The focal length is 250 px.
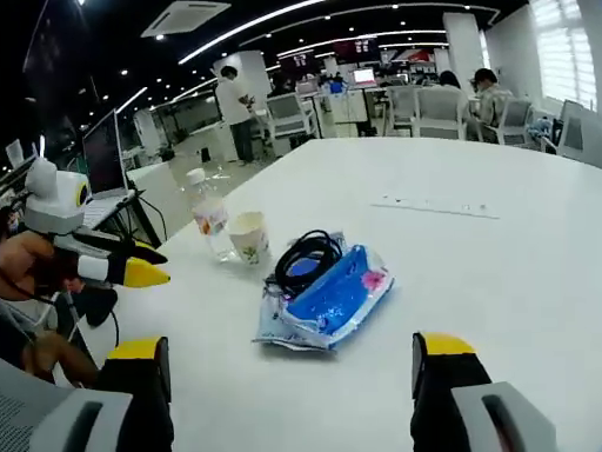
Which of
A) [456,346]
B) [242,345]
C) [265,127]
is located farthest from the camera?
[265,127]

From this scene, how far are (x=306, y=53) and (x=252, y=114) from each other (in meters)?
1.236

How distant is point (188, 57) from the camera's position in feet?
13.299

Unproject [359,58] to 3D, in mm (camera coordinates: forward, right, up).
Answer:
(2592, 769, 2138)

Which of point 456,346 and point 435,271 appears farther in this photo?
point 435,271

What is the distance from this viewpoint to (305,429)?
0.596 ft

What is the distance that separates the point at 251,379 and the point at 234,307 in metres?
0.127

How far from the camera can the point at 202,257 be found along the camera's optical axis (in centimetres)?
48.4

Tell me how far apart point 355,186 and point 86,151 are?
36.23 inches

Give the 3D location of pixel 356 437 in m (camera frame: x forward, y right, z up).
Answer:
(0.164, 0.056, -0.195)

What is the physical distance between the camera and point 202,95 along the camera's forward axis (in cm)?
498.8

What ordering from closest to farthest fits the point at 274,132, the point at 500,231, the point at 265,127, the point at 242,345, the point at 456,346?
the point at 456,346 → the point at 242,345 → the point at 500,231 → the point at 274,132 → the point at 265,127

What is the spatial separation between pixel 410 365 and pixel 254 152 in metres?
3.875

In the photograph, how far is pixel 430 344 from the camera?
90 mm

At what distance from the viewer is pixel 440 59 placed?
405.1cm

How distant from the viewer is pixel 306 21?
4.028 m

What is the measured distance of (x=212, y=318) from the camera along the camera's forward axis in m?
0.334

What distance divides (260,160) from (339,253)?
142.98 inches

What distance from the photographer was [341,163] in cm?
80.1

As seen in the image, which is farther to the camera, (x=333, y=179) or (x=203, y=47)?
(x=203, y=47)

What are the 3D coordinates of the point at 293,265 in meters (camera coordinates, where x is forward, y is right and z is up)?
(0.391, -0.012, -0.062)

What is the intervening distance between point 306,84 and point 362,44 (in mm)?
1027

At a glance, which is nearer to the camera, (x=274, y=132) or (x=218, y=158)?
(x=274, y=132)
